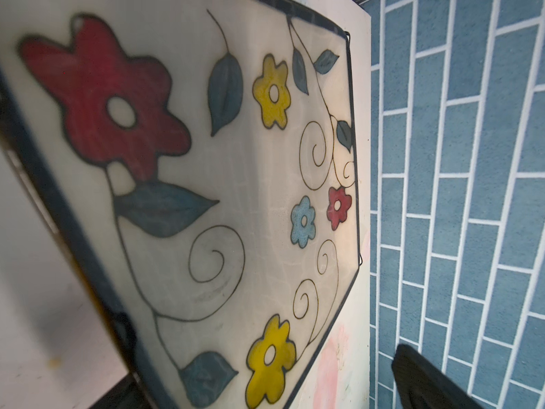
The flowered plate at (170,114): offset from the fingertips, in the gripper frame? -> 4.7 cm to the left; 8.1 cm up; 4.1 cm forward.
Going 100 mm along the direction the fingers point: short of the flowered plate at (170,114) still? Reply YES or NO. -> NO.
